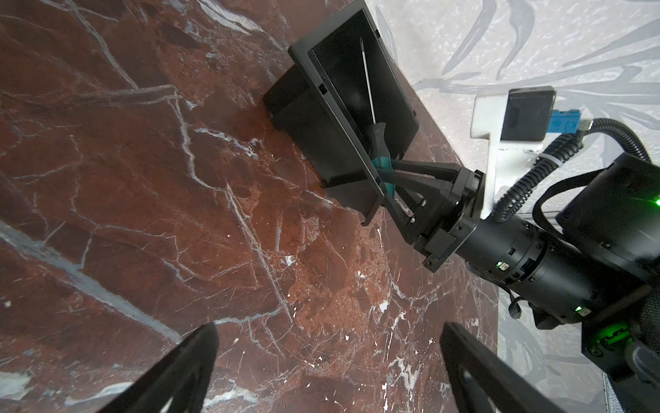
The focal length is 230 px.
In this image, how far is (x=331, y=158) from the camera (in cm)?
23.6

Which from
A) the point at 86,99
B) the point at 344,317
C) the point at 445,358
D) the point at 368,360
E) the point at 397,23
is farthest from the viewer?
the point at 397,23

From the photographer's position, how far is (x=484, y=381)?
7.0 cm

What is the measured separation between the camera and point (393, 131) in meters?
0.306

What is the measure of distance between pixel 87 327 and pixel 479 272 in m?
0.302

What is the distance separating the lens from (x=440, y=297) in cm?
44.7

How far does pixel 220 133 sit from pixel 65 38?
0.326 ft

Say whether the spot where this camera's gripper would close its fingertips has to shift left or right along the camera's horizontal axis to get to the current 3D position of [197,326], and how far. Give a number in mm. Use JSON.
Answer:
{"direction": "left", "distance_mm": 102}

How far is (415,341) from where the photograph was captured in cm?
37.9

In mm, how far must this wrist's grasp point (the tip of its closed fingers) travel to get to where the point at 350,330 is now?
216

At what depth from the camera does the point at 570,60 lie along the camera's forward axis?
1.216 ft

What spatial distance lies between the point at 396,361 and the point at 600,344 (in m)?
0.238

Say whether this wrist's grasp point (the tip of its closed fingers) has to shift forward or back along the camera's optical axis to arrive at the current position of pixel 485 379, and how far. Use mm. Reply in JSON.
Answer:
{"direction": "back", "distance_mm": 25}

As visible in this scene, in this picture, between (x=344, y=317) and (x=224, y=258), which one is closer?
(x=224, y=258)

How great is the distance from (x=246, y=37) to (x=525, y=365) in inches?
37.26

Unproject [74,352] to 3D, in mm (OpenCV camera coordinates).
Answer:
(-152, 82, 138)

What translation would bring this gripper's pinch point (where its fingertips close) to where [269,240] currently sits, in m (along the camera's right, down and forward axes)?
(-0.057, -0.019, 0.131)

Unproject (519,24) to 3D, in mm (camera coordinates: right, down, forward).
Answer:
(288, -255, 350)

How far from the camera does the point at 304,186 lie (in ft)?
0.849

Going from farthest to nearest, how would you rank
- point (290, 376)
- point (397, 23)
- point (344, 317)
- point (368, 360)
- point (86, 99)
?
point (397, 23) > point (368, 360) > point (344, 317) > point (290, 376) > point (86, 99)

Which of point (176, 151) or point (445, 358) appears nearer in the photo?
point (445, 358)

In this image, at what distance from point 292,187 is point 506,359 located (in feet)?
2.715

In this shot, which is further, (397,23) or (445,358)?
(397,23)

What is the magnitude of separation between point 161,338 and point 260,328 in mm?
76

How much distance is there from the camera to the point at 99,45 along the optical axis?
156mm

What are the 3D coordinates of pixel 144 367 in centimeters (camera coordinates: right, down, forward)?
(-12.6, 10.3, 15.8)

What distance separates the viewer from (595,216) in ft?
0.527
